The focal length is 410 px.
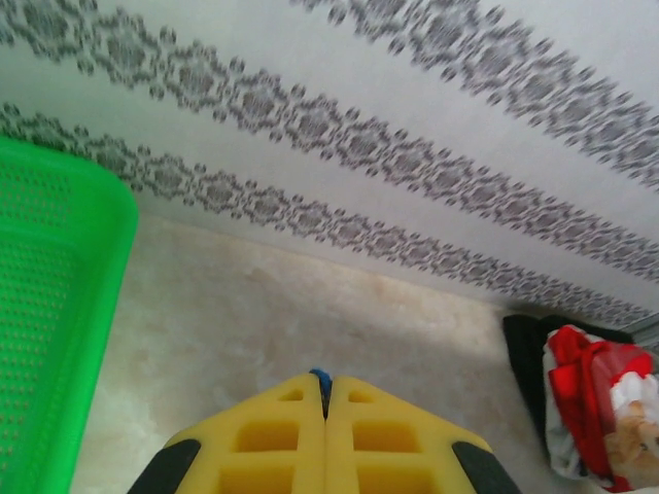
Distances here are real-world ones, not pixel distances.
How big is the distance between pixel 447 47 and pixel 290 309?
1.123 ft

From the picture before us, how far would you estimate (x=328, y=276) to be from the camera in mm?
588

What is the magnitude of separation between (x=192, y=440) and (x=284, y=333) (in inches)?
17.51

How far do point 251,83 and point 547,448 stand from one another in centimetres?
62.5

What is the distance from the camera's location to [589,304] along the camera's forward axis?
2.474 ft

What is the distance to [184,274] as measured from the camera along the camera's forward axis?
485mm

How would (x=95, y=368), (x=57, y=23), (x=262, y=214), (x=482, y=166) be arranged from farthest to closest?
(x=262, y=214)
(x=482, y=166)
(x=57, y=23)
(x=95, y=368)

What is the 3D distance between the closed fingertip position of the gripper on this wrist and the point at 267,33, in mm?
331

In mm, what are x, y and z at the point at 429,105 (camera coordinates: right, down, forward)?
(107, -145, 403)

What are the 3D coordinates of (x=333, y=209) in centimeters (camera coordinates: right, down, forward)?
(1.3, -5.2, 51.8)

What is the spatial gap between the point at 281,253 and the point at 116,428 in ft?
0.952

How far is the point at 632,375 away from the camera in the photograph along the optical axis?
22.33 inches

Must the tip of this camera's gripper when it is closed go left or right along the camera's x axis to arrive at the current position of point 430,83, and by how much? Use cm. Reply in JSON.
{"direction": "right", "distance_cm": 10.2}

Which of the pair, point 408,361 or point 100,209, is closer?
point 100,209

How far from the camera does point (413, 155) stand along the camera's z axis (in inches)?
17.88

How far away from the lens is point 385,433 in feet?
0.236

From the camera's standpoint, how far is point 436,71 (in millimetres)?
374

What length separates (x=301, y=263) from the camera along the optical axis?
22.71 inches

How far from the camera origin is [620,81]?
1.280ft

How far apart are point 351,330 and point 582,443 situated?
346 millimetres

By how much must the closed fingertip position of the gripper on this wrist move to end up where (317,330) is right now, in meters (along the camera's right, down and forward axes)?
(-0.007, 0.070, 0.432)

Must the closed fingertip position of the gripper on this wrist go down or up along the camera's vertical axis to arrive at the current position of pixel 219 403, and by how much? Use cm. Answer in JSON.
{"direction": "down", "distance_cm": 12.5}

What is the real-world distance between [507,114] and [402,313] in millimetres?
317

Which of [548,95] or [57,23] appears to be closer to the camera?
[57,23]

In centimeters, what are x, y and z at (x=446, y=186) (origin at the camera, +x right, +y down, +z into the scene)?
(15.1, -7.8, 49.4)

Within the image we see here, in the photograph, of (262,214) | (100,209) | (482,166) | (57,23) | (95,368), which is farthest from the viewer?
(262,214)

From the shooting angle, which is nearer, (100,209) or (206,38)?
(206,38)
